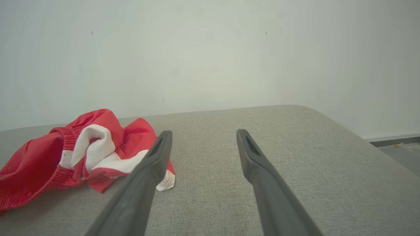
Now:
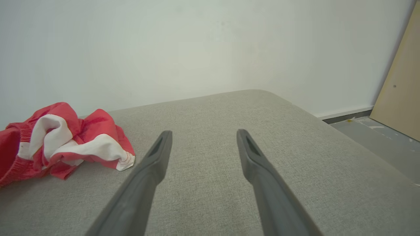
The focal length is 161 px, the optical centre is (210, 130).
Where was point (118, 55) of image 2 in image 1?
[157, 61]
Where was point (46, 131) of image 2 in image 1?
[89, 141]
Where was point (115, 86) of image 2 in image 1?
[151, 91]
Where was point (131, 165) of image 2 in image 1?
[172, 186]
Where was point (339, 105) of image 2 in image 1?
[387, 128]
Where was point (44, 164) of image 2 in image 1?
[84, 175]
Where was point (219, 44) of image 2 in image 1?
[260, 54]
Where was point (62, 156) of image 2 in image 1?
[104, 172]
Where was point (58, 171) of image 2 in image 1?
[96, 182]
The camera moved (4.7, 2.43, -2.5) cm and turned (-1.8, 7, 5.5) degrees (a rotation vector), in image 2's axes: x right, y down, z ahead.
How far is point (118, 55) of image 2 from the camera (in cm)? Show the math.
Match in image 1: (157, 61)
Lens distortion: small
Corrected for the turn = (157, 61) rotated by (1.8, -7, -5.5) degrees = (126, 58)
Shift in x = 126 - 118 = 8 px, too small to triangulate
Depth by eye: about 56.8 cm
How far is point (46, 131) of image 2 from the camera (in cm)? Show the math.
Match in image 1: (89, 141)
Lens distortion: too large to triangulate
Depth by eye: about 21.7 cm
